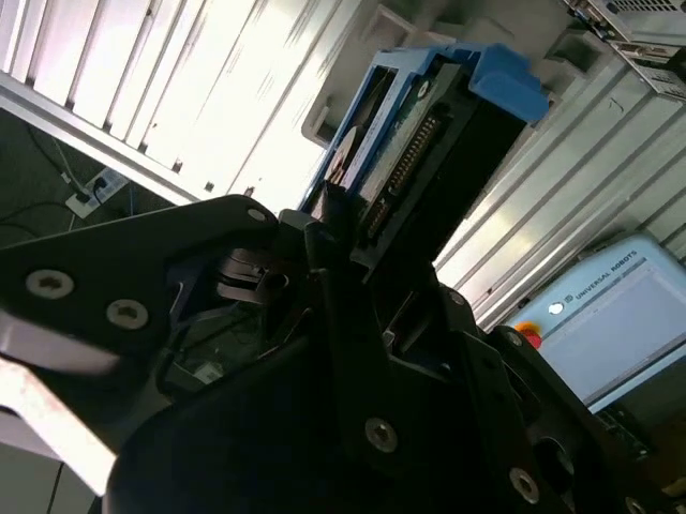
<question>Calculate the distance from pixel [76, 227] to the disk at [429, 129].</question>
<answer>Close to 1612 mm.</answer>
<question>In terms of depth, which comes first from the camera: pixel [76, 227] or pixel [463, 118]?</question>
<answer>The nearer one is pixel [463, 118].</answer>
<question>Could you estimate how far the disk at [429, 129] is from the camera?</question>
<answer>About 110 mm from the camera.</answer>
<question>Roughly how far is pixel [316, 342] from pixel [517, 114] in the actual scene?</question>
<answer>Somewhere around 72 mm.</answer>
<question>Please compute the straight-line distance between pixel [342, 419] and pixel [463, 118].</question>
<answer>They're about 77 mm apart.</answer>
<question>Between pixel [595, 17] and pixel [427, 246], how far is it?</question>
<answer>About 356 mm.</answer>
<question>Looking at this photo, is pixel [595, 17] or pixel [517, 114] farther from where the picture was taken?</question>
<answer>It's pixel [595, 17].</answer>
